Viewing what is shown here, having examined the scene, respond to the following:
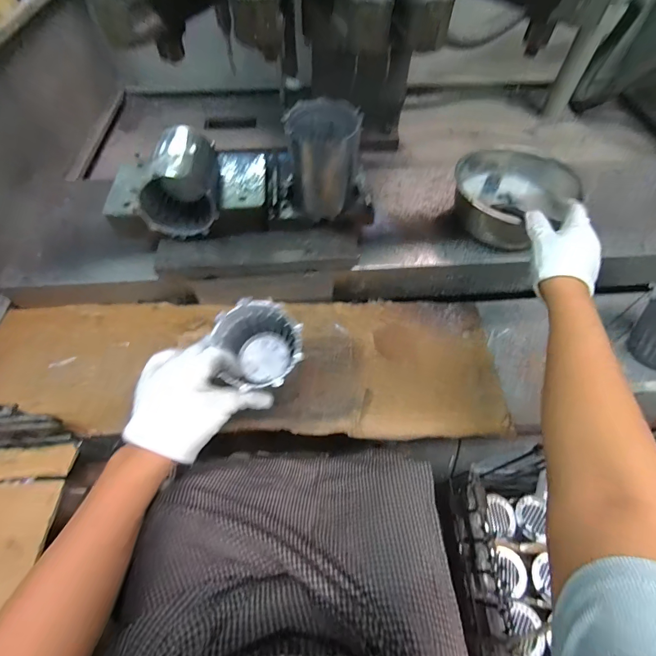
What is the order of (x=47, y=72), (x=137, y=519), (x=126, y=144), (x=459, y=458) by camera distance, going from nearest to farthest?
1. (x=137, y=519)
2. (x=47, y=72)
3. (x=126, y=144)
4. (x=459, y=458)

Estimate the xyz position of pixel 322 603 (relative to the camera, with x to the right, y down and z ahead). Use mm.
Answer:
(-6, 335, 431)

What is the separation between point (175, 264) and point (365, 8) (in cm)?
38.6

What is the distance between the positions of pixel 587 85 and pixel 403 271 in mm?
1046

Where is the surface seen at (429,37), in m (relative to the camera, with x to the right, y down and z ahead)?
(0.061, -0.175, 0.213)

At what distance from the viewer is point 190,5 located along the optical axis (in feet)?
0.81

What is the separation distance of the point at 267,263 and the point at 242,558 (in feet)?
1.43

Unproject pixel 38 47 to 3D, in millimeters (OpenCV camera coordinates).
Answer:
(-586, -567, 716)

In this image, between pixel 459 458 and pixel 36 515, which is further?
pixel 459 458

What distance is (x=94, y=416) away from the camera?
1.542ft

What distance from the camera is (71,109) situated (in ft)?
2.65

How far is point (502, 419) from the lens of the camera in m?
0.46

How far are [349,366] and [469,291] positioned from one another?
26.6 cm

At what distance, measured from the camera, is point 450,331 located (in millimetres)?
537

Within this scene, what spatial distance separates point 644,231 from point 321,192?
0.55m

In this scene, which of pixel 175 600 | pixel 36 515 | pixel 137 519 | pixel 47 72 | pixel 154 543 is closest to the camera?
pixel 137 519

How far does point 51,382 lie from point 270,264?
0.35 metres

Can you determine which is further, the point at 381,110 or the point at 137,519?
the point at 381,110

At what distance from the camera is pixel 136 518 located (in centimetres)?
31.0

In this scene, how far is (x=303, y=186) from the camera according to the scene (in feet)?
1.60

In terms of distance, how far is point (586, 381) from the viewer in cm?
31.4

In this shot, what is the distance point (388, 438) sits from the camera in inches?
17.70
